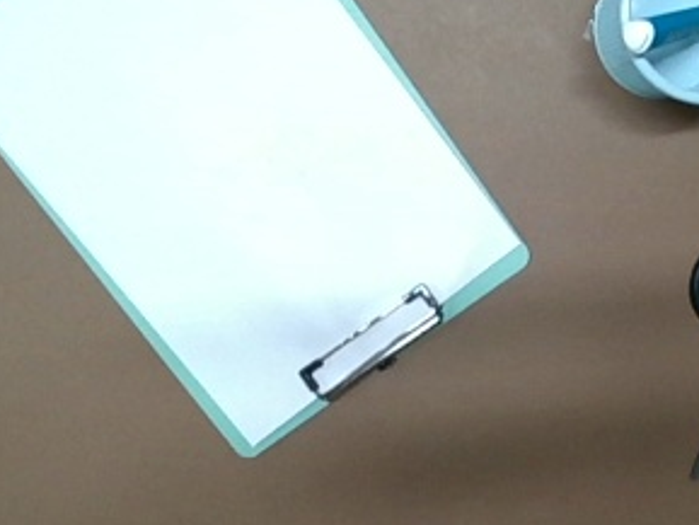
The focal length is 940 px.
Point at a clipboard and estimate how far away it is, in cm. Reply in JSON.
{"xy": [172, 73], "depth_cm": 54.4}
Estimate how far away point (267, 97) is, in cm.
54.7
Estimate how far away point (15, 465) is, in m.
0.596
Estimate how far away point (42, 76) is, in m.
0.544
